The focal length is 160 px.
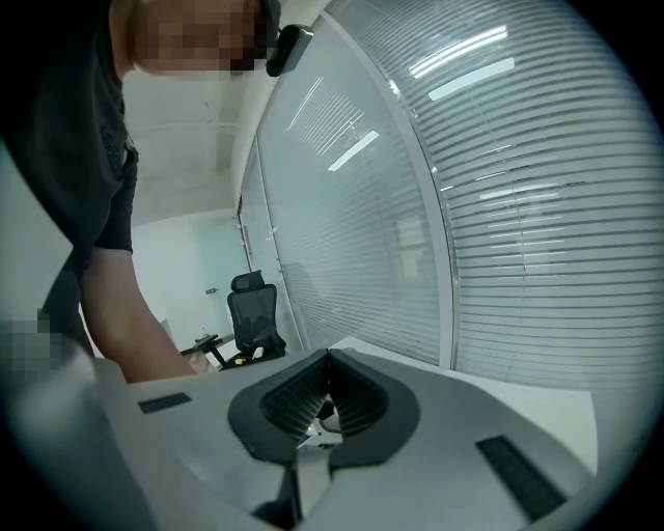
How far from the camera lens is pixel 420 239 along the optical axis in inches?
13.99

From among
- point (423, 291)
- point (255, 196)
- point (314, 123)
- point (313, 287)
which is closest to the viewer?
point (423, 291)

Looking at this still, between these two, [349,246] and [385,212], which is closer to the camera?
[385,212]

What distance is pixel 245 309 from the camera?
128.9 cm

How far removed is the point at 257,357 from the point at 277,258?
32.66 inches

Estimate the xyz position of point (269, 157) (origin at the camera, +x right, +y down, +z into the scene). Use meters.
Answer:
(-0.455, -0.819, 0.947)

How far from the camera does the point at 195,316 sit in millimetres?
2171

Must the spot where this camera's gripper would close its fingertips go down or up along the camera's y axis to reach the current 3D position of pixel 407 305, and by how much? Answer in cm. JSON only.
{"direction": "down", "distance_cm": 4.9}

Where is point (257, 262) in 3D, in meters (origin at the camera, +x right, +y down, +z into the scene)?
(-0.922, -0.093, 1.839)

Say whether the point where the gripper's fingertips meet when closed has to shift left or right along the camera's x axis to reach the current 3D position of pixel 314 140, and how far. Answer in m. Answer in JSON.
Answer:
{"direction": "left", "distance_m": 0.067}

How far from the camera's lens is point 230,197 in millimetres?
2638

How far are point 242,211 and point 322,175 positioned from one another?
8.269 feet

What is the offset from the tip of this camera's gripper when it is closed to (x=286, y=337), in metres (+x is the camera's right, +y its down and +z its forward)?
(-0.483, 0.674, 1.483)

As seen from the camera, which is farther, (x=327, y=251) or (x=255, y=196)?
(x=255, y=196)

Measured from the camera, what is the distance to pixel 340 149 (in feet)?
1.540

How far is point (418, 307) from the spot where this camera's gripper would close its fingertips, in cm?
38.5

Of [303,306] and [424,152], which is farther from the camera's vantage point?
[303,306]

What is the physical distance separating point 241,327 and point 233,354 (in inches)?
12.79

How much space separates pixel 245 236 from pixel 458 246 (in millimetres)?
3164

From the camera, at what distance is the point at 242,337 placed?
1.237 m

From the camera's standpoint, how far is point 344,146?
0.451 m

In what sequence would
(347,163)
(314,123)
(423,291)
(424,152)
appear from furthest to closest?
(314,123) > (347,163) > (423,291) > (424,152)

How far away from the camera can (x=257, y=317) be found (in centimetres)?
127.1

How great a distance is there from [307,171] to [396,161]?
0.449 meters

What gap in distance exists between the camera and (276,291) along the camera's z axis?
4.344 feet

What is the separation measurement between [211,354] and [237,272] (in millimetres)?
1764

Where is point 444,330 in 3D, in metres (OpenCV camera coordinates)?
(0.275, 0.147, 0.324)
